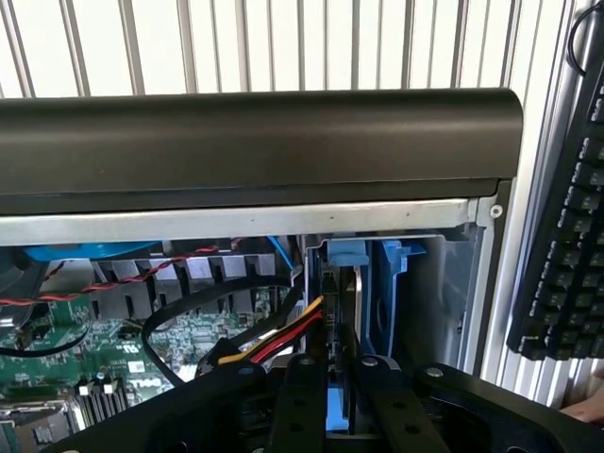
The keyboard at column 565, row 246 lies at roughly 30.3 cm from the camera.
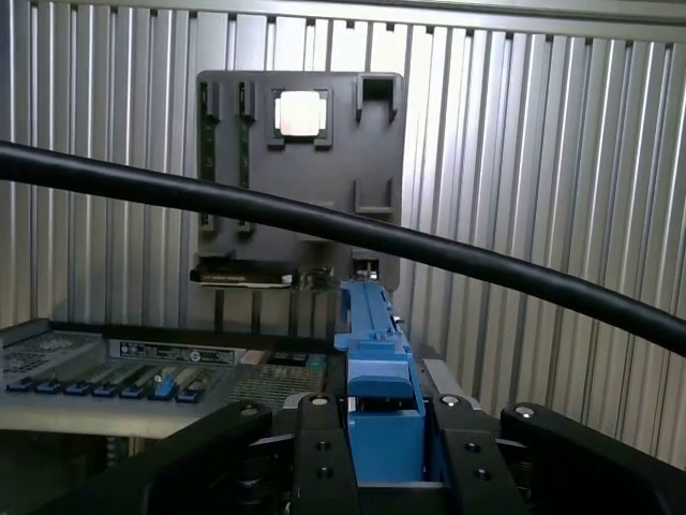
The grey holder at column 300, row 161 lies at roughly 42.4 cm from the camera.
